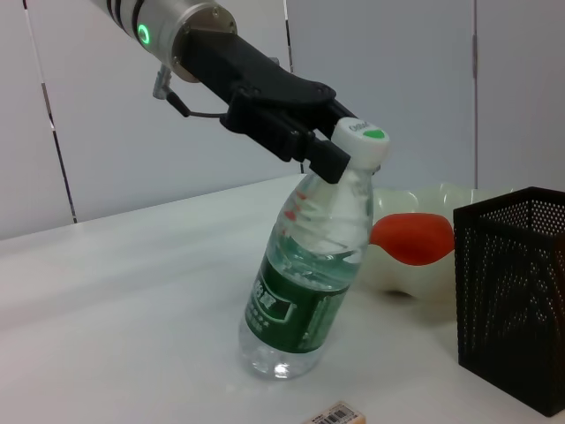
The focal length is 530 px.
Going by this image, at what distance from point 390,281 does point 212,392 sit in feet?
0.549

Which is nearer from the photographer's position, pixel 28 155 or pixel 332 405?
pixel 332 405

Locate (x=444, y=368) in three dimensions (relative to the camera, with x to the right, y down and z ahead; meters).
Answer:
(0.104, 0.104, 0.360)

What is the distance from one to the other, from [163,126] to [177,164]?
0.220 feet

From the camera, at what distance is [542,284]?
0.286 meters

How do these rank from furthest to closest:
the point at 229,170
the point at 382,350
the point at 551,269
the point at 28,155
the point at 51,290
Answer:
1. the point at 229,170
2. the point at 28,155
3. the point at 51,290
4. the point at 382,350
5. the point at 551,269

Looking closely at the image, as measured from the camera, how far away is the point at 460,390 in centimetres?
33.6

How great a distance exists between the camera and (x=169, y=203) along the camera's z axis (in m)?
0.878

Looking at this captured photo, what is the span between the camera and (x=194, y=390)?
1.198ft

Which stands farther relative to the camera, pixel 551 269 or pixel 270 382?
pixel 270 382

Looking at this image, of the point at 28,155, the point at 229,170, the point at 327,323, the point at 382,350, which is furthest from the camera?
the point at 229,170

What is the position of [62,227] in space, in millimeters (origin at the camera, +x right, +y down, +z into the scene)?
(-338, 21, 806)

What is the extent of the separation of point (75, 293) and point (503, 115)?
1.612 ft

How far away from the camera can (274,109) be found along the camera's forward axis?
0.300 m

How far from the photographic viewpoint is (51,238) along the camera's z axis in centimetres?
75.9

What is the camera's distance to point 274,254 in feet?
1.073

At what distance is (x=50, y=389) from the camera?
0.387 metres

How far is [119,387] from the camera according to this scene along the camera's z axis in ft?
1.245

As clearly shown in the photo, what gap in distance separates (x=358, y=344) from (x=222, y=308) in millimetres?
139

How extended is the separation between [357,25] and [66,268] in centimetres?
50.6

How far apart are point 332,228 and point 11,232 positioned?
2.230 feet

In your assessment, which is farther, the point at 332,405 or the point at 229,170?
the point at 229,170

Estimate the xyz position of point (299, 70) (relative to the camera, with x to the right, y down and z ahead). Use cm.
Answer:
(1.9, -24.8, 92.7)
